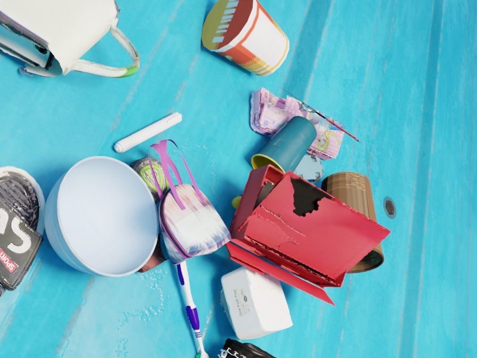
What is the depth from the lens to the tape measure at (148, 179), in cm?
71.9
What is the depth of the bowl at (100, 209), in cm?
61.9
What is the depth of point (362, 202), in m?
0.898
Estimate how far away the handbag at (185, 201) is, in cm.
69.7
